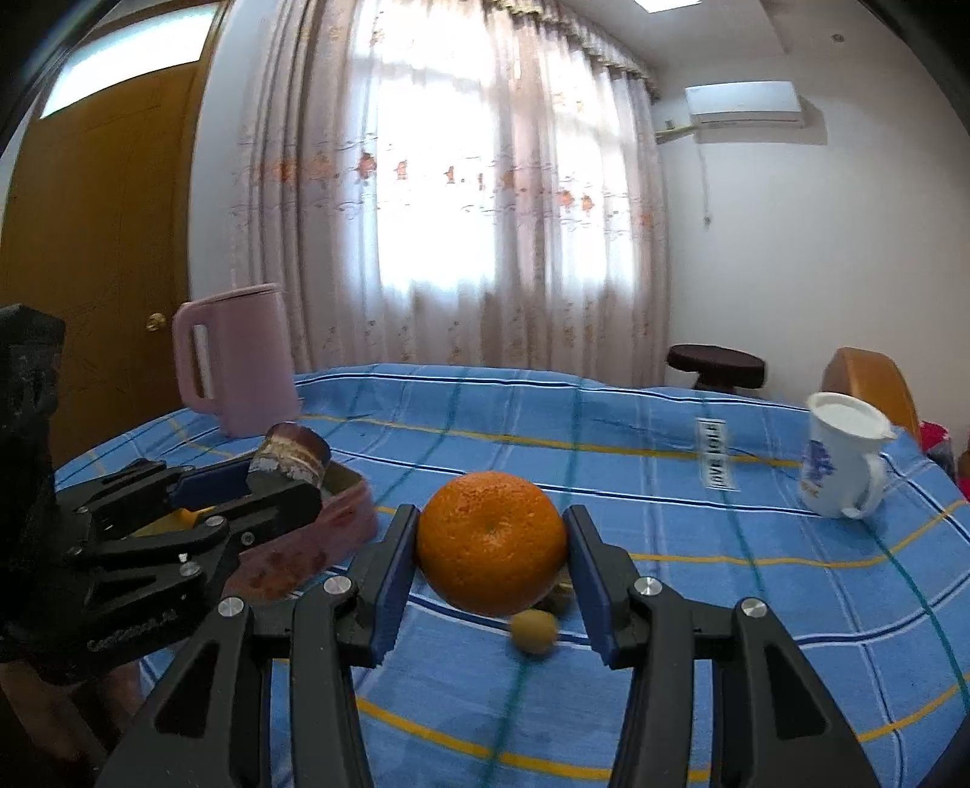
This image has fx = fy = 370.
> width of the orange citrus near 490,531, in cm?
4.3 cm
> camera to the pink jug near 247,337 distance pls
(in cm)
43.1 cm
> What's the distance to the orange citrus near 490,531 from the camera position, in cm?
9.8 cm
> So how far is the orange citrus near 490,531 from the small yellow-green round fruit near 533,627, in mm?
106 mm
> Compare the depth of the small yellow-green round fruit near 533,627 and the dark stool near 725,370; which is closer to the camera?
the small yellow-green round fruit
